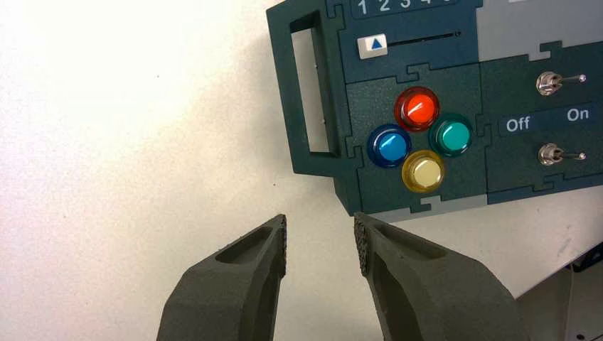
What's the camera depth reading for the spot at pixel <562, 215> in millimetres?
Around 337 mm.
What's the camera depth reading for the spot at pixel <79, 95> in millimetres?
Around 297 mm.
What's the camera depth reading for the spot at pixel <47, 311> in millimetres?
Around 334 mm.
